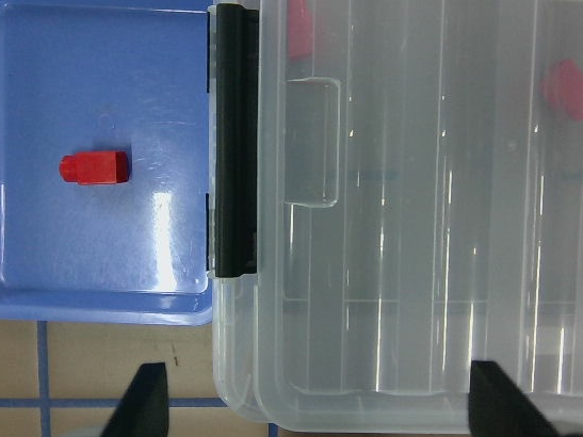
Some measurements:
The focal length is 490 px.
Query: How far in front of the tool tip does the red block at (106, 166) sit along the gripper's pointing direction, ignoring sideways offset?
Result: Approx. 31 centimetres.
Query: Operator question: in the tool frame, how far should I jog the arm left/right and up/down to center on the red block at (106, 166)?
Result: Move 18 centimetres to the left and 5 centimetres up.
